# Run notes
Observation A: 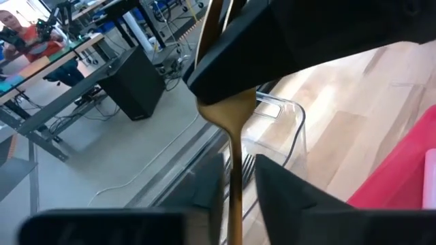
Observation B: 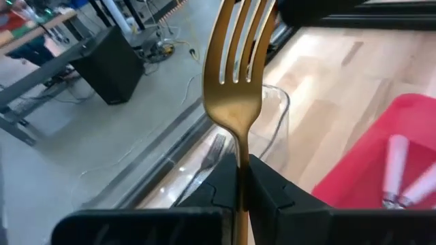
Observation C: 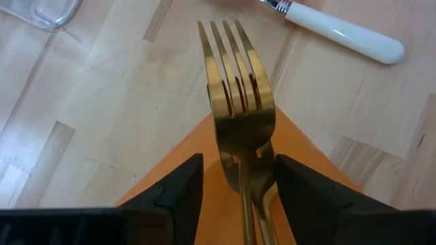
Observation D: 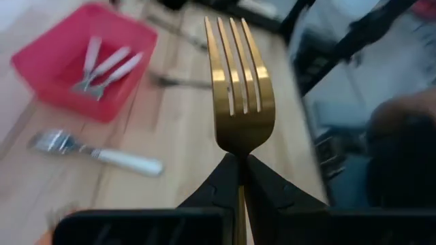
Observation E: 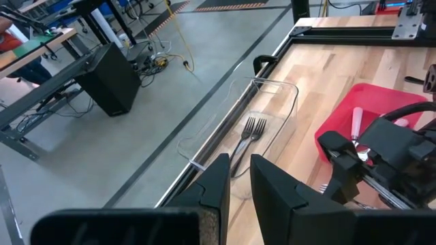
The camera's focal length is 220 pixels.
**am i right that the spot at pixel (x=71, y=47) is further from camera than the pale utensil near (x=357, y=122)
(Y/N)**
Y

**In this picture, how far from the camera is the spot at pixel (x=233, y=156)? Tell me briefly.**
Approximately 0.52 meters.

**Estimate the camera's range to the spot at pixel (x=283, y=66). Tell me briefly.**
About 0.70 meters.

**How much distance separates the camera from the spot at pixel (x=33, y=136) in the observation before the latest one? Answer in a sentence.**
It's 0.28 meters away.

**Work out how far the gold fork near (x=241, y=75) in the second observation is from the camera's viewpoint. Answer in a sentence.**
That's 0.09 meters.

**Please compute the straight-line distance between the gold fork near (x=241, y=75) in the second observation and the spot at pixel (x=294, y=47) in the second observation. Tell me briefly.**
Somewhere around 0.46 meters.

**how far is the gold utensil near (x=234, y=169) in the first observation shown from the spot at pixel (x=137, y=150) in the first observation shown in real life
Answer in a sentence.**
My estimate is 2.08 meters.

